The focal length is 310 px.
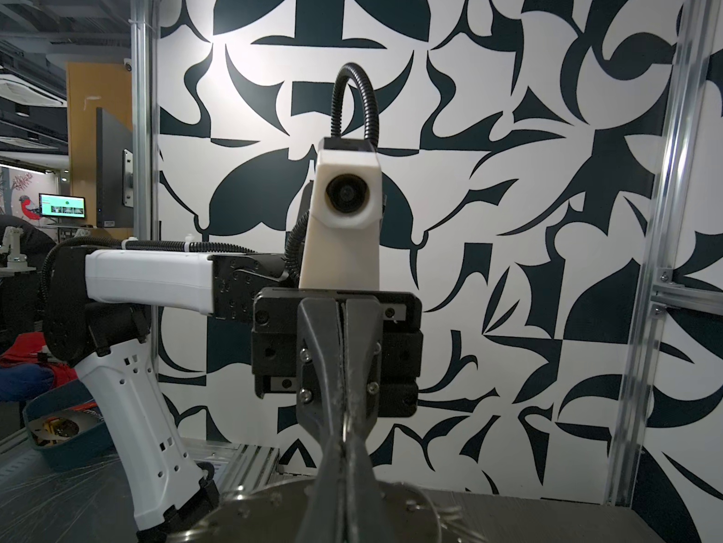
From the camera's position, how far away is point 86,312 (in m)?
0.332

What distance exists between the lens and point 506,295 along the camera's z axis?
2.159ft

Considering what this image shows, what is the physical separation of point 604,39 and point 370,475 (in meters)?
0.839

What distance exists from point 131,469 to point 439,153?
0.667 metres

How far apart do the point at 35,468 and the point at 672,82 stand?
1390mm

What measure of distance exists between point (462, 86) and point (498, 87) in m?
0.070

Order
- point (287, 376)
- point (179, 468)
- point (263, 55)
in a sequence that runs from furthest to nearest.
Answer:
point (263, 55) > point (179, 468) > point (287, 376)

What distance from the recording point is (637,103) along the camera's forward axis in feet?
2.048

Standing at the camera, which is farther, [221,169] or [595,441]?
[595,441]

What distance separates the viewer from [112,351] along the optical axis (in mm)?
345

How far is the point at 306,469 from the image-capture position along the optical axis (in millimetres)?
697

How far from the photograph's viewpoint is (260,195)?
641 millimetres

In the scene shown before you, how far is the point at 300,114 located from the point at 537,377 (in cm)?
71.2

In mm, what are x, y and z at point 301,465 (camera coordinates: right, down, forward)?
(-138, 414, 697)

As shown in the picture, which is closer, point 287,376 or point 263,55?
point 287,376

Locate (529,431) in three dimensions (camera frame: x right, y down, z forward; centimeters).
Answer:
(36.0, 32.2, 68.6)

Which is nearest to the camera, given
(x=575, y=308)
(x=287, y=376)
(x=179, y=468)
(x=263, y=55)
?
(x=287, y=376)

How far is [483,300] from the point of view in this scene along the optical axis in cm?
65.9

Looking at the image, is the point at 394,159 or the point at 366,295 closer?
the point at 366,295

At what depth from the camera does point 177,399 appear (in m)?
0.685

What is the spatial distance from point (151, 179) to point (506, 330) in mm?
806

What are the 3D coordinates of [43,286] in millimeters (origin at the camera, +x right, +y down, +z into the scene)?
(-363, 16, 334)

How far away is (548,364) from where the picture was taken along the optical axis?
67.1 centimetres
